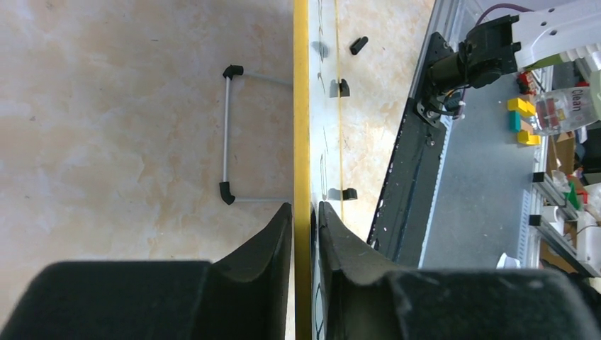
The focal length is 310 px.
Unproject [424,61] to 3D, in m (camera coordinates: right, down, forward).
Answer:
(0.226, -0.206, 0.581)

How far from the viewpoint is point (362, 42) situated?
0.48 metres

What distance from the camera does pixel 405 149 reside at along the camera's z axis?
20.54 inches

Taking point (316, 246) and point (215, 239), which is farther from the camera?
point (215, 239)

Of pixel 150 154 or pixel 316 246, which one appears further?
pixel 150 154

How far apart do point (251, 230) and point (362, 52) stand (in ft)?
1.08

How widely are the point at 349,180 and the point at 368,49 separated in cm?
22.3

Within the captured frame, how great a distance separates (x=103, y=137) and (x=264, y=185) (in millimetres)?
168

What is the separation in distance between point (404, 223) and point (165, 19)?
433 millimetres

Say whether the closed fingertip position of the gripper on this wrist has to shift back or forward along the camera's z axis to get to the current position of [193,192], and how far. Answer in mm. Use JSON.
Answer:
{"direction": "forward", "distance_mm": 166}

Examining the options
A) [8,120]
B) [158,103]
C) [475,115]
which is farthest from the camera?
[475,115]

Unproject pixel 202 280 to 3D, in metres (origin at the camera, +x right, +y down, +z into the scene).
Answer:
(-0.011, 0.012, 0.033)

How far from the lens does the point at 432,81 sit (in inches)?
22.29

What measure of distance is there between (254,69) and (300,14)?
0.863ft

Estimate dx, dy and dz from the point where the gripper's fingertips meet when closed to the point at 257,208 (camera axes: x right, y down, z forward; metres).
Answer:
(-0.056, 0.025, 0.205)

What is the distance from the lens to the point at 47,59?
0.26m

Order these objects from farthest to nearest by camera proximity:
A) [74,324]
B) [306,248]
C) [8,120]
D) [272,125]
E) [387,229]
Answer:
[387,229], [272,125], [8,120], [306,248], [74,324]

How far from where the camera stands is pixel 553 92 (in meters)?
0.81

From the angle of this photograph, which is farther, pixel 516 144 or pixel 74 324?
pixel 516 144

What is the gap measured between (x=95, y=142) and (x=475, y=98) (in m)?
0.71

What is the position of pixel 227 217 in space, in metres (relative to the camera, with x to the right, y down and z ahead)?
(-0.085, 0.052, 0.333)

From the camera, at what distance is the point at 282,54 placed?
0.40 m

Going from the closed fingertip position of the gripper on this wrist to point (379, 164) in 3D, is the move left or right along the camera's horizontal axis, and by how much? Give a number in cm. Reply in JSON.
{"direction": "right", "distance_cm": 11.6}

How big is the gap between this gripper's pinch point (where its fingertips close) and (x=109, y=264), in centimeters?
11.7

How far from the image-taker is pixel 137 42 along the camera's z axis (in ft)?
0.99

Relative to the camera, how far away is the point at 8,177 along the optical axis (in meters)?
0.24

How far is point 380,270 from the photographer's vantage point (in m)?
0.07
